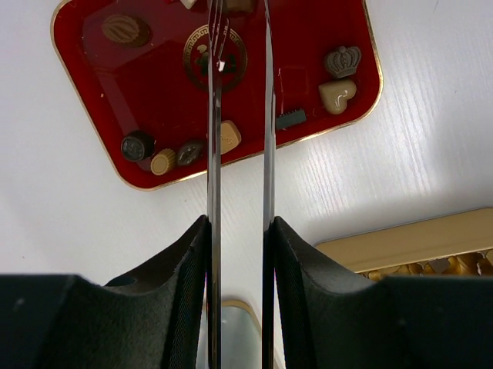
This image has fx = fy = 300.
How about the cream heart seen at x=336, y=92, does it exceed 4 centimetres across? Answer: no
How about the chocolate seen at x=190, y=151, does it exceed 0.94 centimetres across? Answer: yes
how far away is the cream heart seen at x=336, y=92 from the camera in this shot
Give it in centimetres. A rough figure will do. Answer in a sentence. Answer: Along the camera's viewing axis, the cream heart seen at x=336, y=92 is 24 centimetres out.
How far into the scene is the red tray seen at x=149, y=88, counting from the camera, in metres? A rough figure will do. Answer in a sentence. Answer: From the lens, the red tray seen at x=149, y=88 is about 0.27 metres away.
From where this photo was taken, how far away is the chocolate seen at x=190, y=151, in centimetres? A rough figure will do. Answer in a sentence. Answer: From the viewpoint of this photo, the chocolate seen at x=190, y=151 is 27 centimetres away.
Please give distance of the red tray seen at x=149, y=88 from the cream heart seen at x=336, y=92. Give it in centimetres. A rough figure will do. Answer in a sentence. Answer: Between the red tray seen at x=149, y=88 and the cream heart seen at x=336, y=92, the distance is 16 centimetres.
